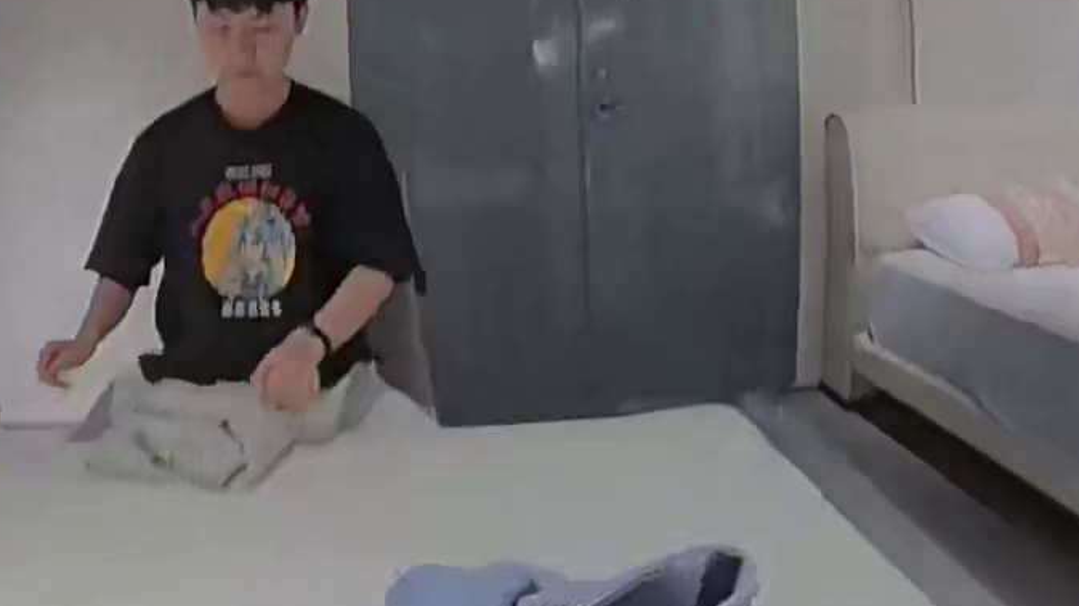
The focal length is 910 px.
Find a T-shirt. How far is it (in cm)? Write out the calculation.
Location: (263, 220)
Edge pixels: (131, 285), (383, 150)
Apparent size = sqrt((383 - 131)**2 + (285 - 150)**2) = 286 px
True size ~ 50.2 cm
Distance = focal length * true size / apparent size = 910 * 50.2 / 286 = 159.7 cm
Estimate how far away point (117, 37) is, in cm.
268.8
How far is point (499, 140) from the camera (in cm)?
282.2
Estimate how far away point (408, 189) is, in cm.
283.0
